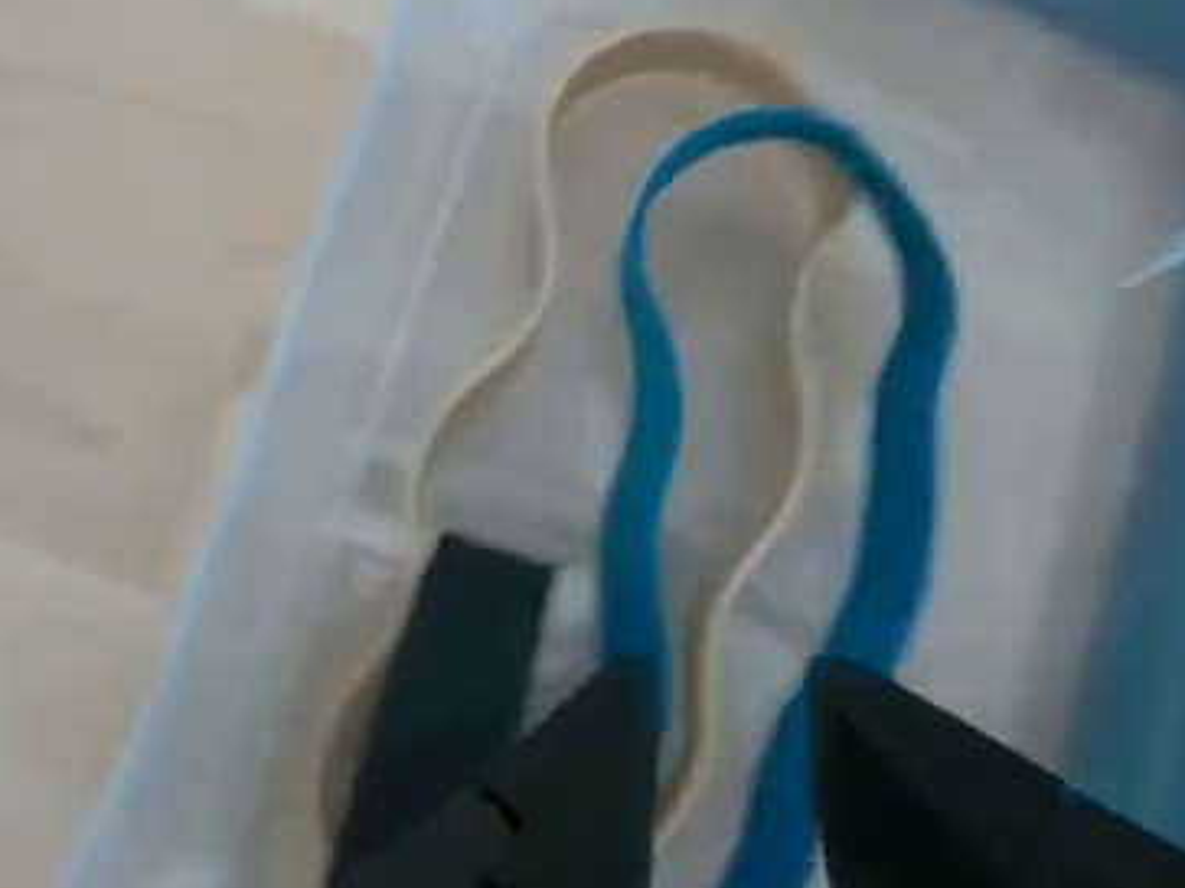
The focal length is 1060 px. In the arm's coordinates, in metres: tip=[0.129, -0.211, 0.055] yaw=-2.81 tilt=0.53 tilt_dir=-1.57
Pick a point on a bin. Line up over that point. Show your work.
Bin: at (311, 579)
Spot straight below the gripper: (617, 683)
Gap right in the picture ≈ -0.049 m
Gap up in the picture ≈ 0.016 m
Picture right, in the arm's axes = (cos(yaw), sin(yaw)) = (cos(-2.81), sin(-2.81)) = (-0.946, -0.326)
Picture up, in the arm's axes = (-sin(yaw), cos(yaw)) = (0.326, -0.946)
Move = gap right × picture right + gap up × picture up = -0.049 × (-0.946, -0.326) + 0.016 × (0.326, -0.946) = (0.052, 0.001) m
New position = tip + move = (0.129, -0.211) + (0.052, 0.001) = (0.181, -0.210) m
Length of the move = √(0.052² + 0.001²) = 0.052 m
Already lined up (within 0.02 m)? 0.052 ≥ 0.02, so no
